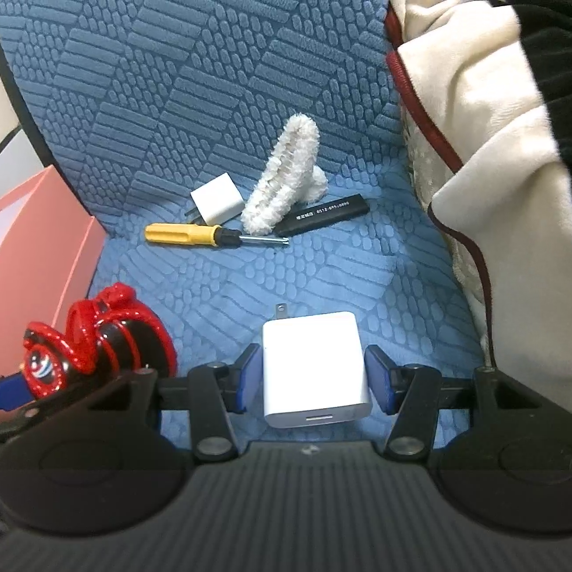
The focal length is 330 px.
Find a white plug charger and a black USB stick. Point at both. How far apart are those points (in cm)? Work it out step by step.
White plug charger: pixel (315, 381), depth ≈ 12.6 cm
Black USB stick: pixel (346, 208), depth ≈ 29.0 cm
Difference across the image ≈ 10.4 cm
Depth difference = 29.0 − 12.6 = 16.4 cm
Straight-line distance = √(difference across the image² + depth difference²) = √(10.4² + 16.4²) = 19.4 cm
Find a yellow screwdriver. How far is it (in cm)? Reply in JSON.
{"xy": [179, 234], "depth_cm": 29.9}
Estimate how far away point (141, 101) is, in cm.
24.2
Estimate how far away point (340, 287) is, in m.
0.253
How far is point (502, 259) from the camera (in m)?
0.157
